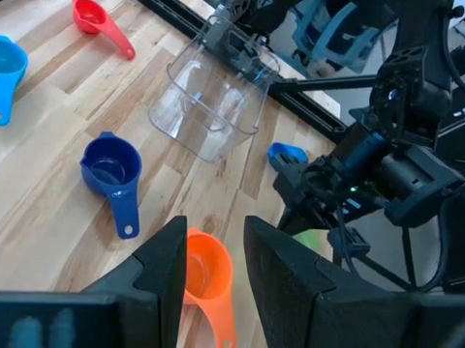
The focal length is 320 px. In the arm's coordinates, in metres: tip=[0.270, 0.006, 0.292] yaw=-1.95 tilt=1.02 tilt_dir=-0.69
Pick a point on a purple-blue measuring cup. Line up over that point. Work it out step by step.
Purple-blue measuring cup: pixel (109, 162)
Spot straight below the gripper: (75, 337)
Gap right in the image ≈ 0.002 m
Gap up in the image ≈ 0.226 m
Image right, in the arm's axes = (cos(yaw), sin(yaw)) = (cos(-1.95), sin(-1.95)) = (-0.370, -0.929)
Image up, in the arm's axes = (-sin(yaw), cos(yaw)) = (0.929, -0.370)
Move = gap right * image right + gap up * image up = 0.002 * (-0.370, -0.929) + 0.226 * (0.929, -0.370) = (0.209, -0.085) m
Goal = tip + move = (0.270, 0.006) + (0.209, -0.085) = (0.479, -0.079) m
Length of the move = sqrt(0.209^2 + (-0.085)^2) = 0.226 m
Lined up already (within 0.02 m)? 0.226 >= 0.02, so no
